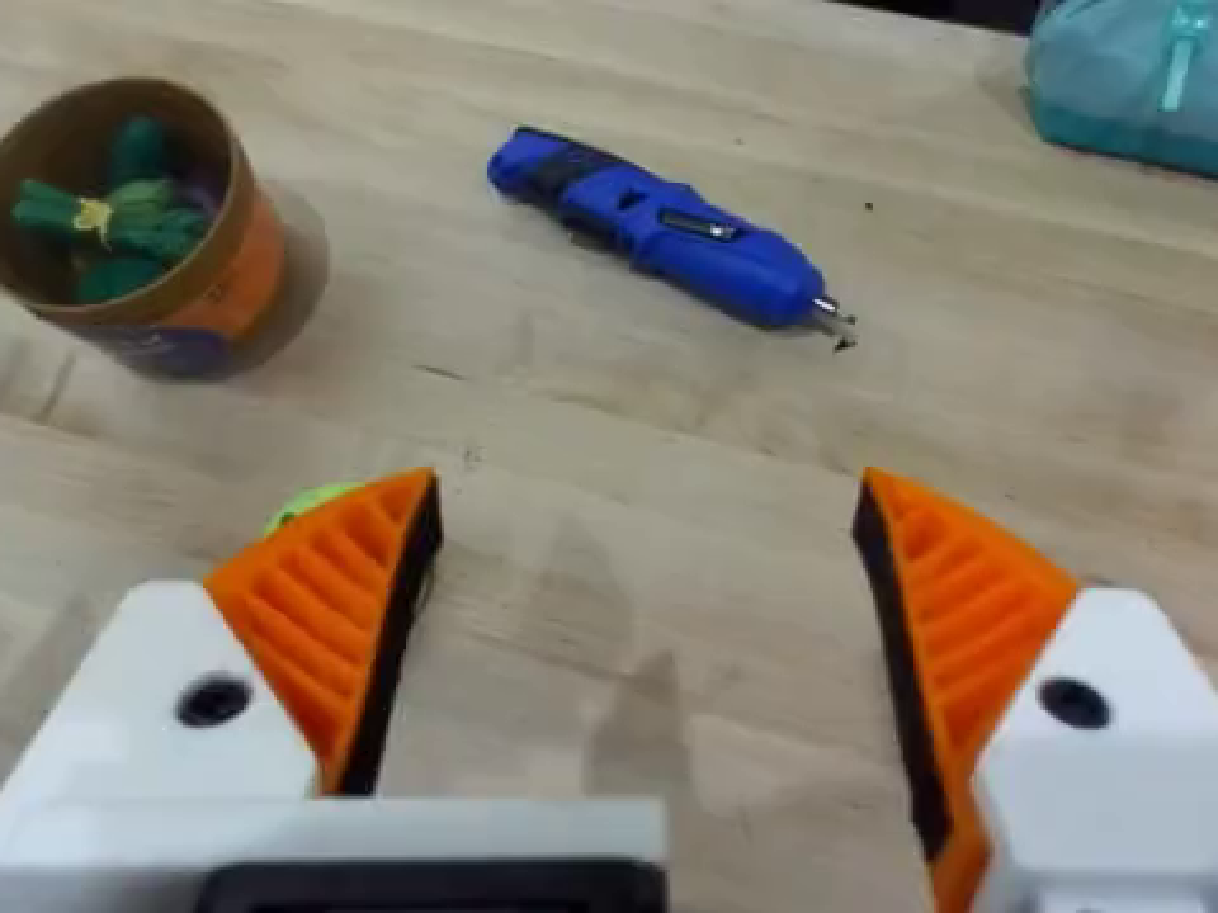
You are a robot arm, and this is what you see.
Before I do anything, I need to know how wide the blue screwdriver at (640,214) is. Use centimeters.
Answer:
4.5 centimeters
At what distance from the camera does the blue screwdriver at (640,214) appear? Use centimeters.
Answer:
48.6 centimeters
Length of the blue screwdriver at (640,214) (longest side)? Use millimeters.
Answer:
219 millimeters
